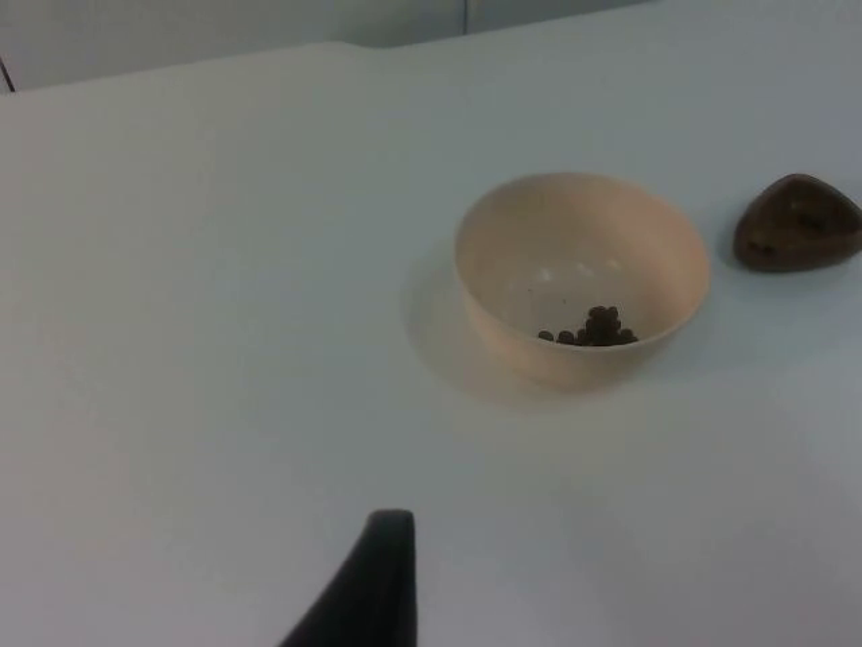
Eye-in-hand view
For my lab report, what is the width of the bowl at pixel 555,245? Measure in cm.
14.3 centimeters
